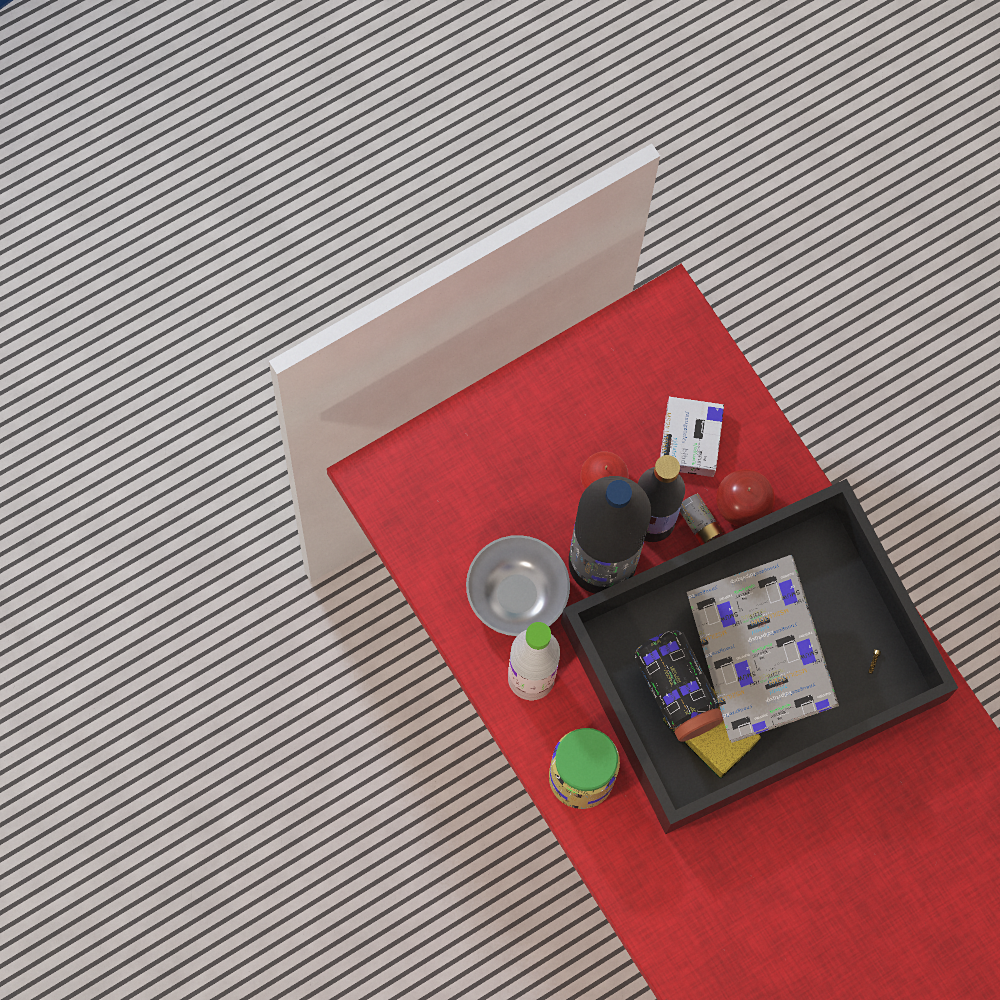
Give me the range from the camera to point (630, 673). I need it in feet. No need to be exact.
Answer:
Approx. 11 ft.
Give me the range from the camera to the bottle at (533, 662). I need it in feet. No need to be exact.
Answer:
Approx. 11 ft.
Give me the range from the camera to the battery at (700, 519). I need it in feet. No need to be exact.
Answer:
Approx. 11 ft.
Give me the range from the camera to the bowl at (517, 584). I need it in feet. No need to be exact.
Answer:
Approx. 11 ft.
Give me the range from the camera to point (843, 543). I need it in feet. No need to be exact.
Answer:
Approx. 11 ft.
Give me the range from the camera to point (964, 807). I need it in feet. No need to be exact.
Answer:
Approx. 11 ft.
